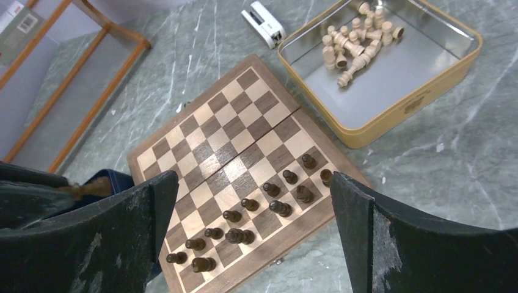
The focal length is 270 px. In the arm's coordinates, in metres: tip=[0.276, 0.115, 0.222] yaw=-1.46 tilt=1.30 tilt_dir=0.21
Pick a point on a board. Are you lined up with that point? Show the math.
Board: pixel (223, 176)
Where the gripper would land if lowered straight down: (316, 222)
Gap right in the image ~ -0.127 m
Gap up in the image ~ 0.069 m
Image right, in the arm's axes = (cos(yaw), sin(yaw)) = (cos(-1.46), sin(-1.46)) = (0.111, -0.994)
Image up, in the arm's axes = (-sin(yaw), cos(yaw)) = (0.994, 0.111)
Move = gap right * image right + gap up * image up = -0.127 * (0.111, -0.994) + 0.069 * (0.994, 0.111) = (0.054, 0.134) m
New position = tip + move = (0.276, 0.115) + (0.054, 0.134) = (0.330, 0.249) m
Distance to move = sqrt(0.054**2 + 0.134**2) = 0.144 m
Lined up (within 0.02 m)? 0.144 >= 0.02, so no
